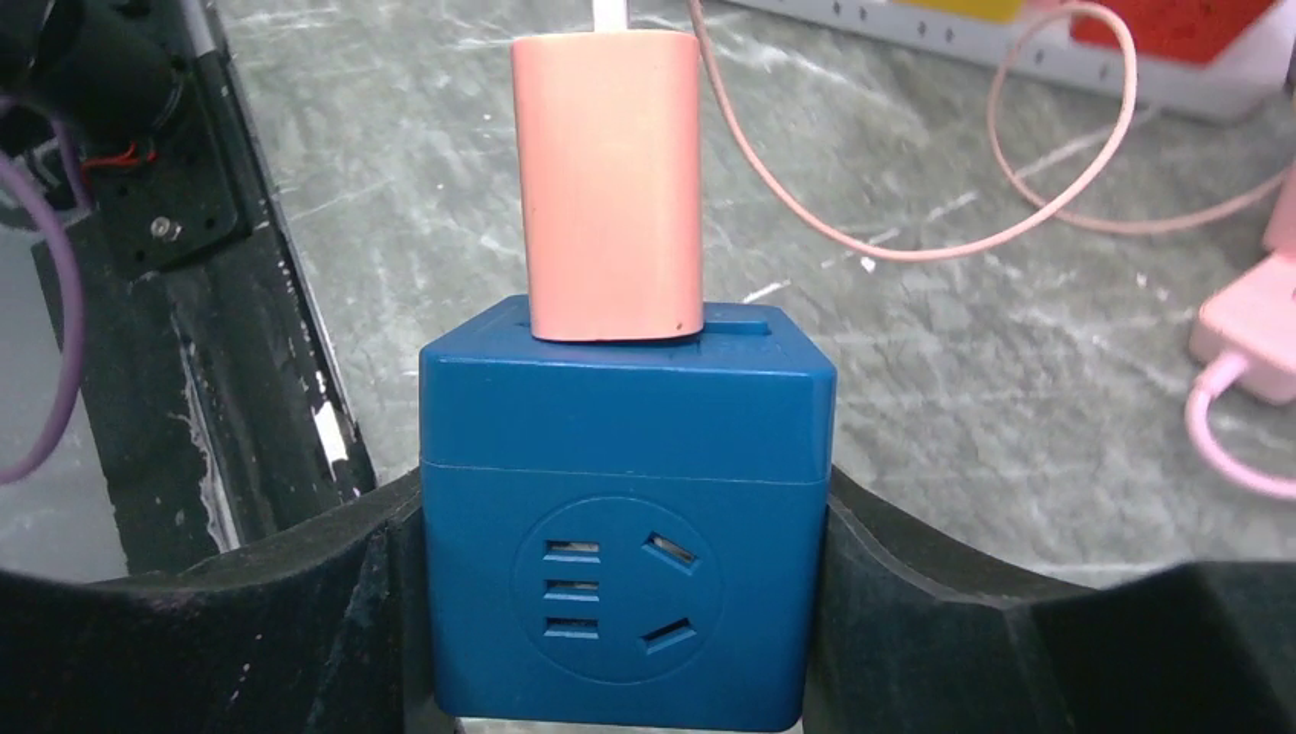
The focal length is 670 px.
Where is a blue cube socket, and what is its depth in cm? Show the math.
Pixel: (627, 459)
Edge pixels: (426, 506), (823, 520)
Size in the image = sqrt((823 - 426)**2 + (520 - 506)**2) = 397 px
True size ~ 5.7 cm
Distance = focal length * true size / size in the image = 670 * 5.7 / 397 = 9.6 cm
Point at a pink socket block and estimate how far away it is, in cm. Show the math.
Pixel: (605, 84)
Edge pixels: (521, 189), (698, 183)
Size in the image = sqrt((698 - 521)**2 + (189 - 183)**2) = 177 px
True size ~ 2.5 cm
Distance = focal length * true size / size in the image = 670 * 2.5 / 177 = 9.5 cm
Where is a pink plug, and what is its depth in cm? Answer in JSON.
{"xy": [1244, 332], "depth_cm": 26.1}
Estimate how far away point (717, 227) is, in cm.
32.3
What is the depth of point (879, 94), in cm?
32.8
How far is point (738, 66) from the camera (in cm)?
33.9
